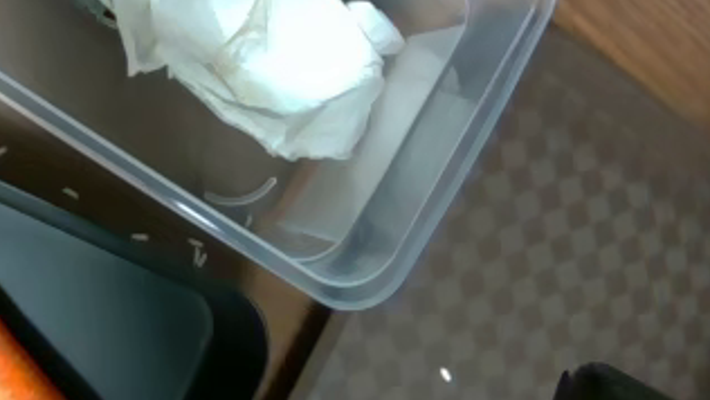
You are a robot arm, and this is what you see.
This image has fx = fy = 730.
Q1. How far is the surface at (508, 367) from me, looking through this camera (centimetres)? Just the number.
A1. 35.5

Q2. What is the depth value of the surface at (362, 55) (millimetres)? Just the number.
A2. 281

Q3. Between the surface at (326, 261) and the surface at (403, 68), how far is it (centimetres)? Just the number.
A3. 9.3

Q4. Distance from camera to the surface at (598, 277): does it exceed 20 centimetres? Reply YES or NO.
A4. YES

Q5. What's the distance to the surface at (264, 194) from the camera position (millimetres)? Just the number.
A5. 301

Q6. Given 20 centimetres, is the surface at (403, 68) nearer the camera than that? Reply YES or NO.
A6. NO

